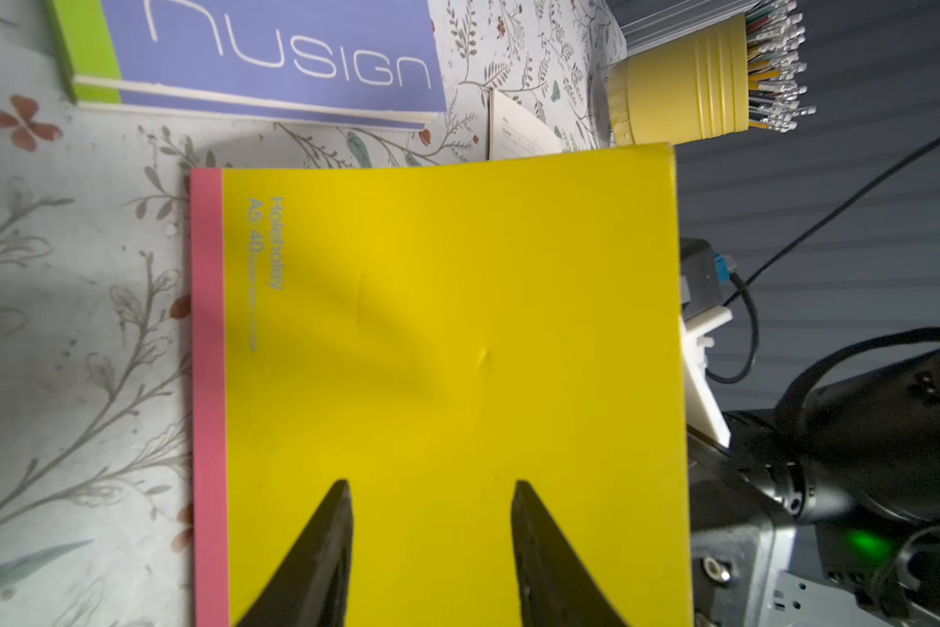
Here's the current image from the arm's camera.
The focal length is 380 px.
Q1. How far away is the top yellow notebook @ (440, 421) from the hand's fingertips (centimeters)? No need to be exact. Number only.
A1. 2

